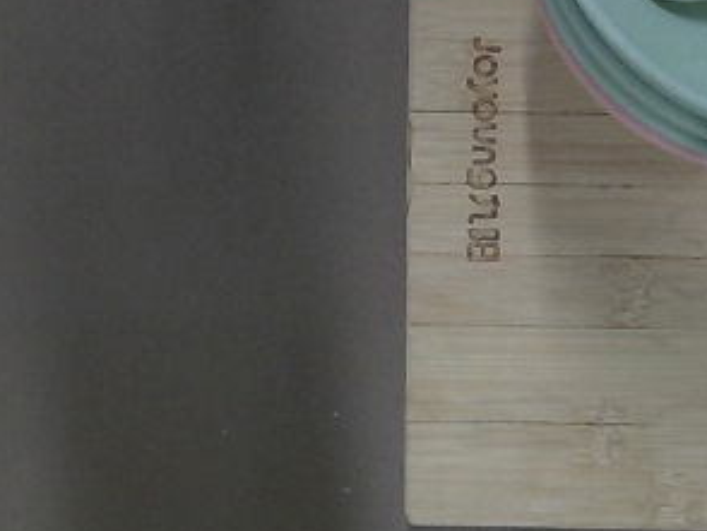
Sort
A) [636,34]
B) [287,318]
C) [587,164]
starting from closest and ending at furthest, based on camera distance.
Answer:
1. [636,34]
2. [587,164]
3. [287,318]

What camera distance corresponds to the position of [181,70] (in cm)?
36.7

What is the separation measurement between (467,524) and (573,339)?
0.223 ft

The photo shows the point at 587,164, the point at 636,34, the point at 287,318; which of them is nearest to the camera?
the point at 636,34

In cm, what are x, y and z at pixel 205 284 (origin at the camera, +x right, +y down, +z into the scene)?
(-4.8, 0.6, 36.8)

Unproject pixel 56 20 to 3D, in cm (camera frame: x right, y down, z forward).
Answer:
(-9.6, -8.0, 37.1)

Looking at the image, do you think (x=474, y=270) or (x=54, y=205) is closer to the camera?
(x=474, y=270)

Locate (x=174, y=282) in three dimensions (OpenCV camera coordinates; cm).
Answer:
(-5.8, 0.5, 36.9)

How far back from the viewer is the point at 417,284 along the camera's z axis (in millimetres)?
351

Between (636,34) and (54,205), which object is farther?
(54,205)

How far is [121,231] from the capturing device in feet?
1.216

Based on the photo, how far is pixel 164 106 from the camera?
36.8cm

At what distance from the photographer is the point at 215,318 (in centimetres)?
36.8

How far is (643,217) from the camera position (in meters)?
0.342

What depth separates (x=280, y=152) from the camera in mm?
364

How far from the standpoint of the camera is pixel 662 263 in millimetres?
342

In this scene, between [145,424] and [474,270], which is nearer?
[474,270]

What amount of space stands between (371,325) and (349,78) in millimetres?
81

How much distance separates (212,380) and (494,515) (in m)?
0.101

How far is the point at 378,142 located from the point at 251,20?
0.058m

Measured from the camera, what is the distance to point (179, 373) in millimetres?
370

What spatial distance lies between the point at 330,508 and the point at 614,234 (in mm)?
128
